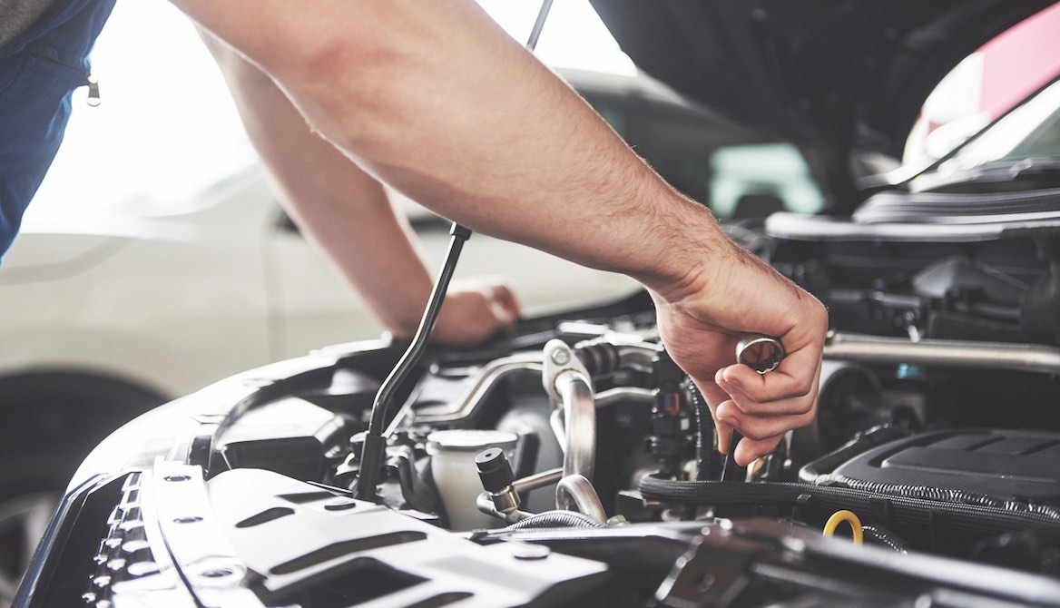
* **the coolant reservoir located at column 463, row 472 ↔ the metal pipe located at column 472, row 391 distance (m):** 0.127
* **distance from camera to the coolant reservoir (m):** 1.039
* **Euclidean the surface at column 670, row 440–the surface at column 704, row 266 (m):** 0.187
